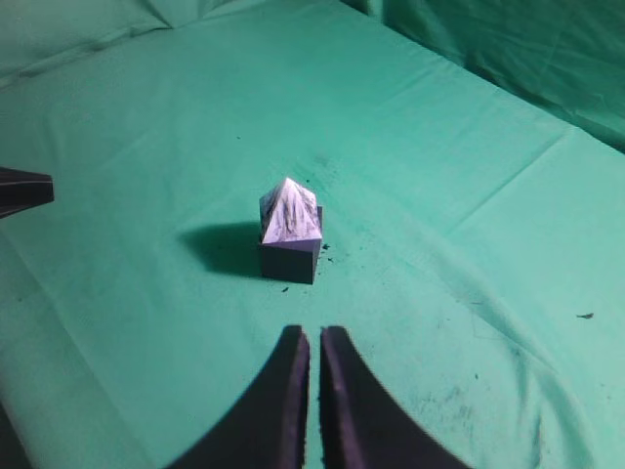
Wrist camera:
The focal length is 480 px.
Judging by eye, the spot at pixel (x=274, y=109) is 71.5 centimetres from the camera.
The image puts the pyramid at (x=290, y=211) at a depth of 46.6 centimetres.
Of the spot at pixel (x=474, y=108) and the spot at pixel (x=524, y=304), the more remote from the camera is the spot at pixel (x=474, y=108).
